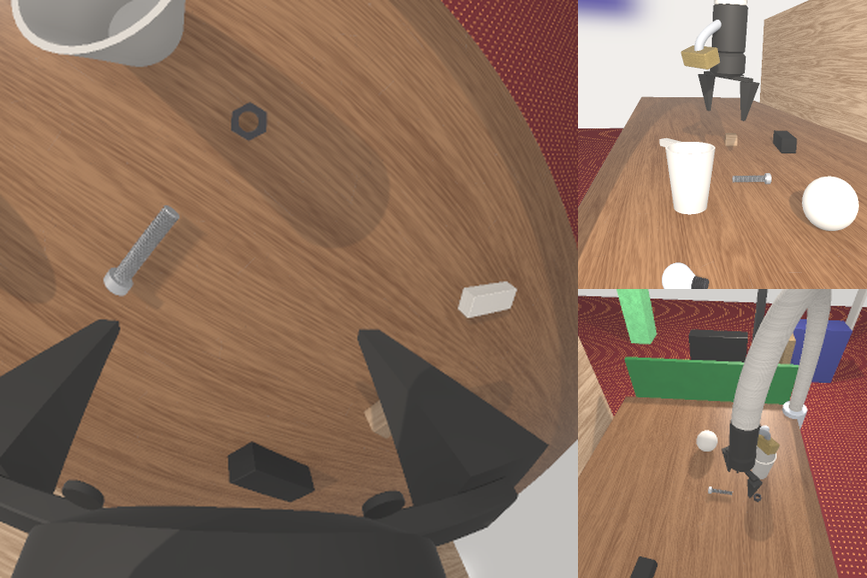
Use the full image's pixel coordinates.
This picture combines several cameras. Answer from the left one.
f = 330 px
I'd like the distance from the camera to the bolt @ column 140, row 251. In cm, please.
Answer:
17.8 cm
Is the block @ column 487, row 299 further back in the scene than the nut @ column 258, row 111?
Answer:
Yes
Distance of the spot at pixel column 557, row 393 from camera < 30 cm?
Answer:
No
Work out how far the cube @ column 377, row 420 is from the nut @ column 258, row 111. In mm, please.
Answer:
284 mm
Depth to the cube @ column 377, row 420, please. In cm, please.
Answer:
29.6 cm
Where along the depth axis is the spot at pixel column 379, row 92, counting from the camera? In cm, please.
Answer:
17.5 cm
